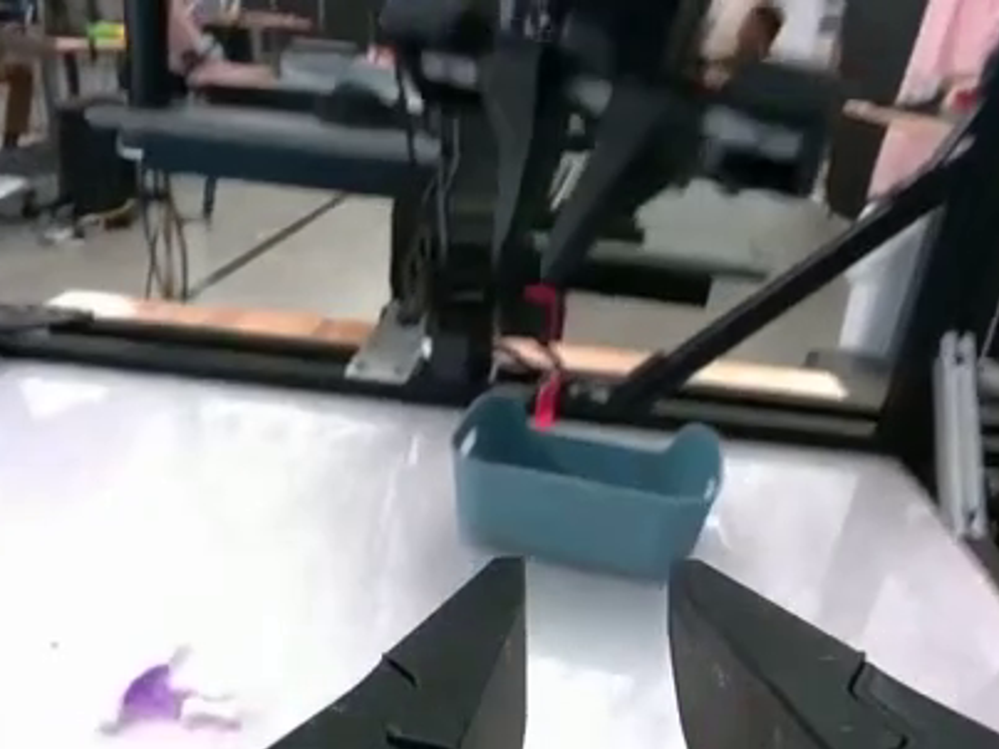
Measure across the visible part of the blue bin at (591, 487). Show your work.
True size ~ 14.1 cm
Opposite edges: (454, 465), (710, 509)
Apparent size = sqrt((710 - 454)**2 + (509 - 465)**2) = 260 px
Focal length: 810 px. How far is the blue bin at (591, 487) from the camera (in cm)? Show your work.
Depth = focal length * true size / apparent size = 810 * 14.1 / 260 = 43.9 cm
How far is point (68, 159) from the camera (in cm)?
369.7
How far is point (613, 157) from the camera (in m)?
0.307
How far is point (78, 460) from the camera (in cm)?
50.6
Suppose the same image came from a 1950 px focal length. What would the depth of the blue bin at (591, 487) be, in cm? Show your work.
Depth = focal length * true size / apparent size = 1950 * 14.1 / 260 = 105.8 cm
